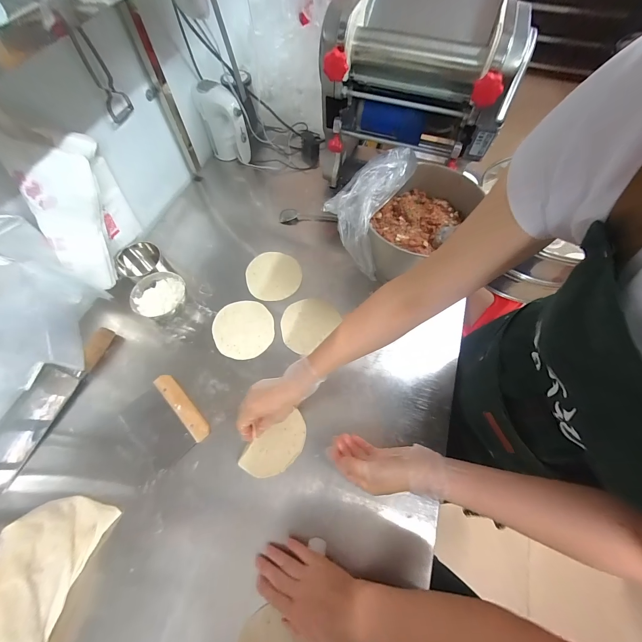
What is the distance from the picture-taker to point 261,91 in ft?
2.693

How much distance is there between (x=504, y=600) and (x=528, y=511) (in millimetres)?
1343

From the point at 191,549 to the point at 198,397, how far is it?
237 millimetres

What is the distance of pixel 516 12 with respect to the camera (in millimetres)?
512

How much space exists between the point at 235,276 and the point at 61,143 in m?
0.487

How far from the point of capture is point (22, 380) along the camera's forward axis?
19.79 inches

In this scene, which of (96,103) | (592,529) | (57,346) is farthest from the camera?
(96,103)

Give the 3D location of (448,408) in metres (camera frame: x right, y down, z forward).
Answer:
(0.245, 0.168, 0.549)

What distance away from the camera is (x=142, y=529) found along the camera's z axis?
45.8 centimetres

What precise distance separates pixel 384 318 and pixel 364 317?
0.028 m

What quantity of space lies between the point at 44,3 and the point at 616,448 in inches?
25.63

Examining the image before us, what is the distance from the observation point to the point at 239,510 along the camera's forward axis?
0.493 m

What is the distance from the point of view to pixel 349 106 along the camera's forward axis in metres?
0.677

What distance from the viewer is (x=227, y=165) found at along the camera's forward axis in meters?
0.861

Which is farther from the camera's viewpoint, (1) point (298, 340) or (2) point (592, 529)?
(1) point (298, 340)

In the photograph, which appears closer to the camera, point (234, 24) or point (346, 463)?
point (346, 463)

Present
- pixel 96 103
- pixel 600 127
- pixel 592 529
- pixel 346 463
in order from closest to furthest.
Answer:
pixel 600 127, pixel 592 529, pixel 346 463, pixel 96 103

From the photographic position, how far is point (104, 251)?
57.7 cm

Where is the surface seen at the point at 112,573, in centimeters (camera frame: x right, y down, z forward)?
(-31.8, 38.4, 43.3)

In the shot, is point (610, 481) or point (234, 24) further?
point (234, 24)

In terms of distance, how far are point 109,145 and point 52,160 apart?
38.3 centimetres

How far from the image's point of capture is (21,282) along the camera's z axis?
489 mm

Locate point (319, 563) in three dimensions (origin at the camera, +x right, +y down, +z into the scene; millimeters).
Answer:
(-2, 356, 417)
